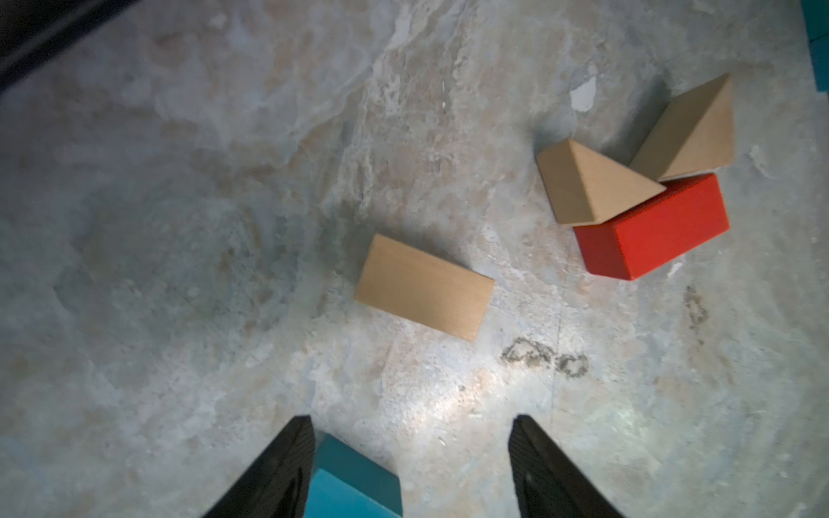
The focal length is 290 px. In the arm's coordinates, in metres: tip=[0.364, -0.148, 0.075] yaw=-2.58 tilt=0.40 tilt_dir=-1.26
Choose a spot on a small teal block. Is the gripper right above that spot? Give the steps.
Small teal block: at (354, 479)
Going straight down, the gripper lands at: (396, 351)
Offset right in the image ≈ -0.023 m
Offset up in the image ≈ -0.053 m
Image right, in the arm's axes = (cos(yaw), sin(yaw)) = (cos(-2.58), sin(-2.58)) = (-0.846, -0.533)
Image up, in the arm's axes = (-sin(yaw), cos(yaw)) = (0.533, -0.846)
Move = offset right * image right + offset up * image up = -0.023 * (-0.846, -0.533) + (-0.053) * (0.533, -0.846) = (-0.009, 0.057) m
New position = tip + move = (0.364, -0.148) + (-0.009, 0.057) = (0.355, -0.091) m
Length of the move = sqrt((-0.009)^2 + 0.057^2) = 0.058 m
Lined up (within 0.02 m)? 0.058 >= 0.02, so no
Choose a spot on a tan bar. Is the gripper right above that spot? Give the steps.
Tan bar: at (423, 287)
Going straight down, the gripper lands at: (396, 351)
Offset right in the image ≈ 0.010 m
Offset up in the image ≈ 0.037 m
Image right, in the arm's axes = (cos(yaw), sin(yaw)) = (cos(-2.58), sin(-2.58)) = (-0.846, -0.533)
Image up, in the arm's axes = (-sin(yaw), cos(yaw)) = (0.533, -0.846)
Move = offset right * image right + offset up * image up = 0.010 * (-0.846, -0.533) + 0.037 * (0.533, -0.846) = (0.011, -0.037) m
New position = tip + move = (0.364, -0.148) + (0.011, -0.037) = (0.375, -0.185) m
Length of the move = sqrt(0.011^2 + (-0.037)^2) = 0.039 m
Lined up (within 0.02 m)? 0.039 >= 0.02, so no
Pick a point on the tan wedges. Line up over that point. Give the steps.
Tan wedges: at (587, 188)
Going straight down, the gripper lands at: (396, 351)
Offset right in the image ≈ 0.089 m
Offset up in the image ≈ 0.080 m
Image right, in the arm's axes = (cos(yaw), sin(yaw)) = (cos(-2.58), sin(-2.58)) = (-0.846, -0.533)
Image up, in the arm's axes = (-sin(yaw), cos(yaw)) = (0.533, -0.846)
Move = offset right * image right + offset up * image up = 0.089 * (-0.846, -0.533) + 0.080 * (0.533, -0.846) = (-0.033, -0.115) m
New position = tip + move = (0.364, -0.148) + (-0.033, -0.115) = (0.331, -0.263) m
Length of the move = sqrt((-0.033)^2 + (-0.115)^2) = 0.120 m
Lined up before moving (within 0.02 m)? 0.120 >= 0.02, so no
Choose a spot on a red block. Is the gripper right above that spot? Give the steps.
Red block: at (654, 228)
Going straight down, the gripper lands at: (396, 351)
Offset right in the image ≈ 0.127 m
Offset up in the image ≈ 0.062 m
Image right, in the arm's axes = (cos(yaw), sin(yaw)) = (cos(-2.58), sin(-2.58)) = (-0.846, -0.533)
Image up, in the arm's axes = (-sin(yaw), cos(yaw)) = (0.533, -0.846)
Move = offset right * image right + offset up * image up = 0.127 * (-0.846, -0.533) + 0.062 * (0.533, -0.846) = (-0.074, -0.120) m
New position = tip + move = (0.364, -0.148) + (-0.074, -0.120) = (0.290, -0.268) m
Length of the move = sqrt((-0.074)^2 + (-0.120)^2) = 0.141 m
Lined up (within 0.02 m)? 0.141 >= 0.02, so no
